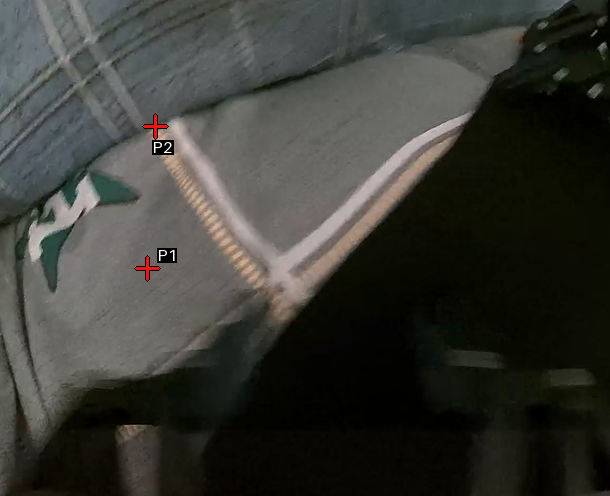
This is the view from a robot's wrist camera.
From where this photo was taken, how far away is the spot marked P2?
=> 149 millimeters
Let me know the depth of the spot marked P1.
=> 123 millimeters
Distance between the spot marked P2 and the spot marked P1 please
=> 76 millimeters
